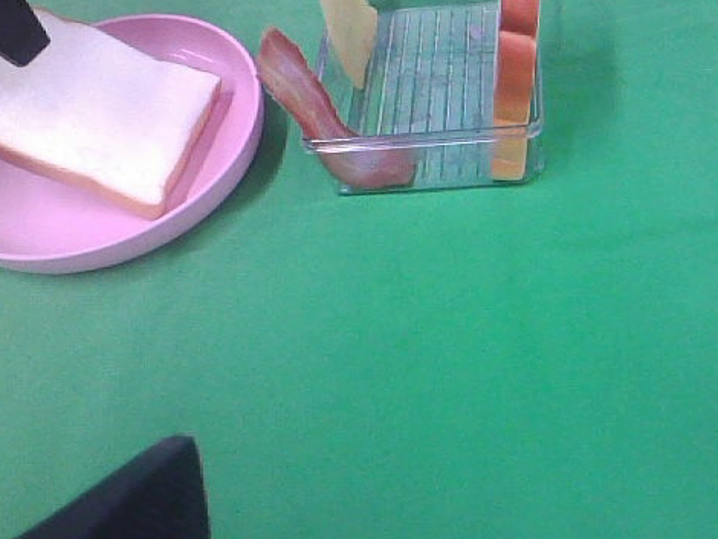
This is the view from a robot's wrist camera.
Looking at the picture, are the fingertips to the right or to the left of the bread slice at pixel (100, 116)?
right
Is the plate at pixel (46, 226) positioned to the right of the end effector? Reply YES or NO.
NO.
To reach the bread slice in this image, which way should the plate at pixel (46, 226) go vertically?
up
